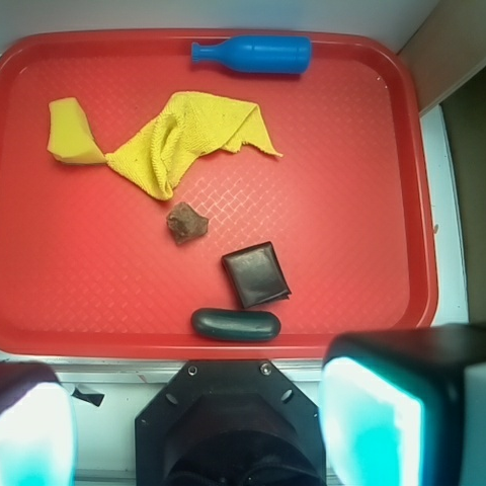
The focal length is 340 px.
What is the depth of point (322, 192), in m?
0.343
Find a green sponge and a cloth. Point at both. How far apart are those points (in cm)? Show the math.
Green sponge: pixel (70, 135), depth ≈ 33.1 cm
Cloth: pixel (185, 137), depth ≈ 33.6 cm
Difference in the image plane ≈ 11.6 cm
Depth difference = 33.6 − 33.1 = 0.5 cm
Straight-line distance = √(difference in the image plane² + depth difference²) = √(11.6² + 0.5²) = 11.6 cm
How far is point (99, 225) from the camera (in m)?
0.335
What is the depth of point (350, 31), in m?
0.349
